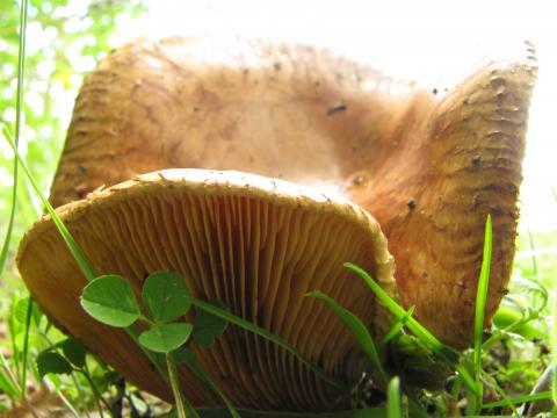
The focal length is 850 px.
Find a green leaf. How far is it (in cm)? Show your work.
Pixel: (354, 330)
Opposite edges: (319, 292), (386, 379)
Span in pixels = √((386 - 319)² + (379 - 292)²) = 110 px
Physical span ≈ 2.0 cm
Depth = focal length · physical span / span in pixels = 850 · 2.0 / 110 = 15.5 cm
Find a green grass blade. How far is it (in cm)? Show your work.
Pixel: (482, 295)
Opposite edges: (476, 374), (490, 215)
Span in pixels = √((490 - 476)² + (374 - 215)²) = 160 px
Physical span ≈ 2.9 cm
Depth = focal length · physical span / span in pixels = 850 · 2.9 / 160 = 15.4 cm
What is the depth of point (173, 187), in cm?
13.9
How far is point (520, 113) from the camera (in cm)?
16.5
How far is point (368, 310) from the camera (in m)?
0.17
